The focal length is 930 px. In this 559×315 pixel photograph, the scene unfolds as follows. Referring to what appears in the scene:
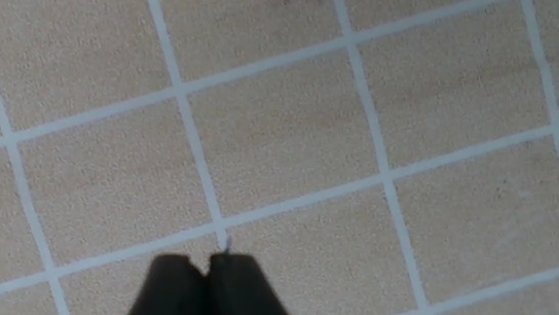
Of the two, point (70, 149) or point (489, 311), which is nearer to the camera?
point (70, 149)

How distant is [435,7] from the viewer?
9.96 inches

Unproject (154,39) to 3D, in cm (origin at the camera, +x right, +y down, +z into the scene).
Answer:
(-3.3, -3.1, 24.4)

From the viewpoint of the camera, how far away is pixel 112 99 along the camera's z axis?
24.4 cm

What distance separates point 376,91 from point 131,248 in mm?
79

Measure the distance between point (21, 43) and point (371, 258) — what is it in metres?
0.11

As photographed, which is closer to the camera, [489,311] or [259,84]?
[259,84]

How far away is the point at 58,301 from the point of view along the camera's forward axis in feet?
0.82

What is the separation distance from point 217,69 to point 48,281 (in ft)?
0.24

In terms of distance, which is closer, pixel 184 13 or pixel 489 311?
pixel 184 13

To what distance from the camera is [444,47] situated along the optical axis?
25.5 cm

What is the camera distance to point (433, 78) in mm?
256

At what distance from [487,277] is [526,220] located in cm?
1.9

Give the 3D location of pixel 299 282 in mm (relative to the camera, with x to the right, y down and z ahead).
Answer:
(5, 34, 261)

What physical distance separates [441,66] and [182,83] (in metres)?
0.07

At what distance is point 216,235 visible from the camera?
0.837 ft

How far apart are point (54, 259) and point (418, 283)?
100 mm

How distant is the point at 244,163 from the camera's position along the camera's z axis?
25.3 centimetres

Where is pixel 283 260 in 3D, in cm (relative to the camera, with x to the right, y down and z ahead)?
(0.1, 2.8, 25.9)

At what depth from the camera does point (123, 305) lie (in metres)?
0.26

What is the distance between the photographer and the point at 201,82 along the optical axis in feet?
0.81
